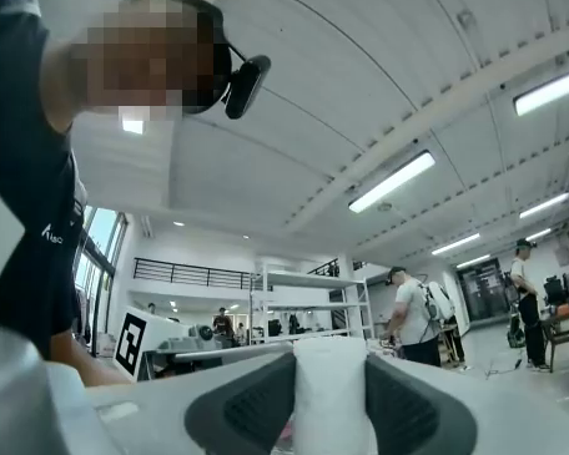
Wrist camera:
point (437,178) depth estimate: 8 ft
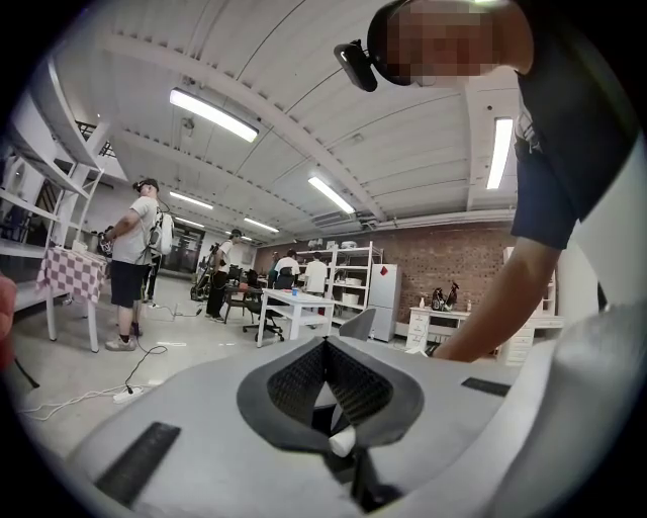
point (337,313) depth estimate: 13 ft
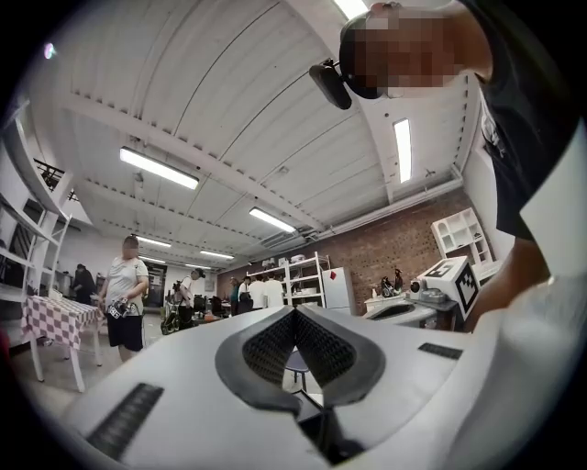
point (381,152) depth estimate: 6 ft
